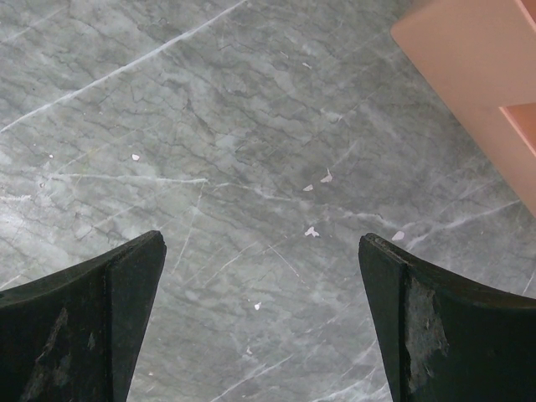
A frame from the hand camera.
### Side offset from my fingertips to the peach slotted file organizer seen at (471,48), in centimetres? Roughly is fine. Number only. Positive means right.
+12

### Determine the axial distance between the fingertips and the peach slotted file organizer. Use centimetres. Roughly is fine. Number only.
11

